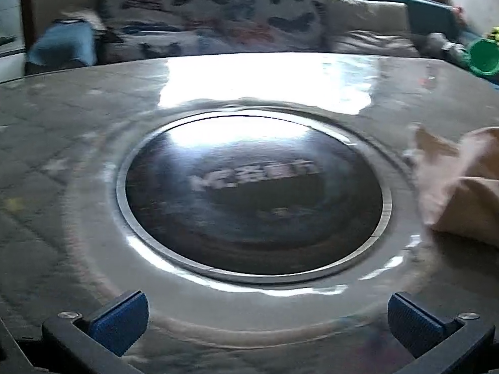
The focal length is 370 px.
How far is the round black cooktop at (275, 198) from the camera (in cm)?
29.7
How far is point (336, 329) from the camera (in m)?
0.195
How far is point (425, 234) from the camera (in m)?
0.265
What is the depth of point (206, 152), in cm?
33.1
